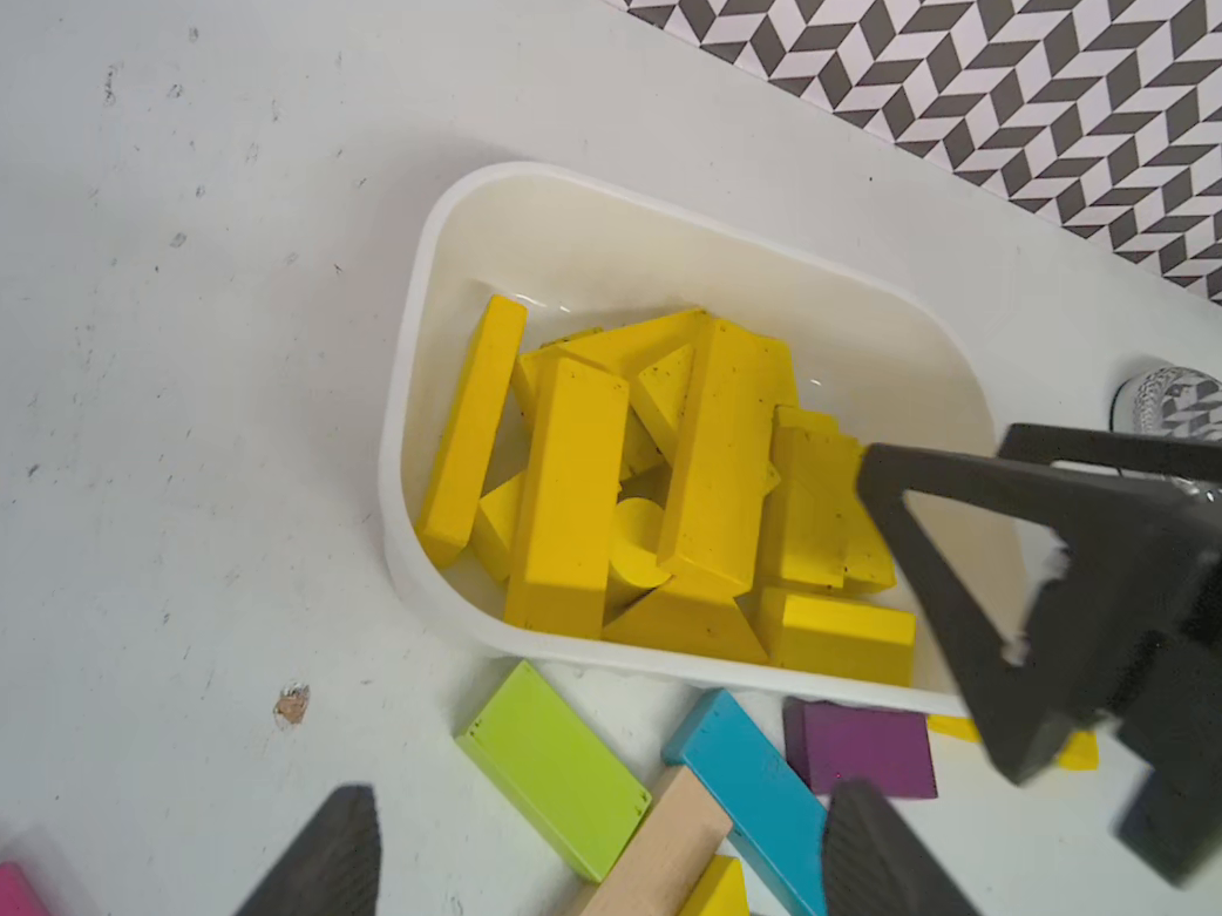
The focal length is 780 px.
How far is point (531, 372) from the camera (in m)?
0.291
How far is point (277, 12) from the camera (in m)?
0.365
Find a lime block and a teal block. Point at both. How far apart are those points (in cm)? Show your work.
Lime block: at (551, 767), depth ~ 25.5 cm
Teal block: at (751, 773), depth ~ 28.1 cm
Difference across the image ~ 7.2 cm
Depth difference = 28.1 - 25.5 = 2.6 cm
Straight-line distance = sqrt(difference across the image**2 + depth difference**2) = sqrt(7.2**2 + 2.6**2) = 7.7 cm
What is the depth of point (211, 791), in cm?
22.7
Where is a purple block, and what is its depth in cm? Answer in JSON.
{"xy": [862, 750], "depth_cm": 30.2}
